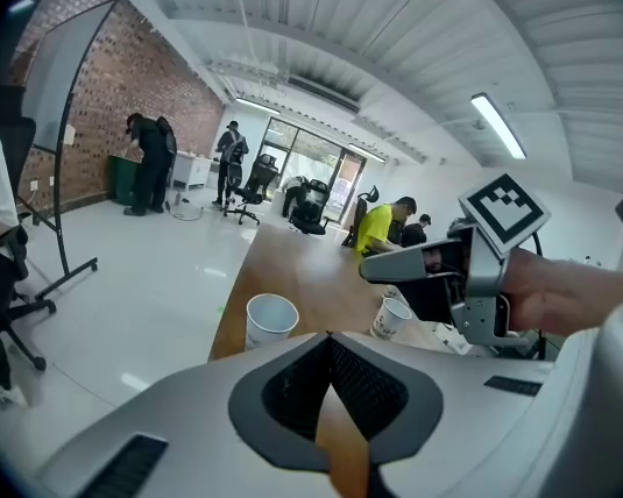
the desk at (302,274) vs the spot at pixel (386,249) farther ... the spot at pixel (386,249)
estimated 3D distance, the spot at pixel (483,175) to the desk at (302,274) ... 4.14 meters
estimated depth of the spot at pixel (439,187) ... 3.37 meters
the spot at pixel (178,197) z-depth ... 2.56 meters
camera range to the spot at pixel (203,106) ... 3.04 meters
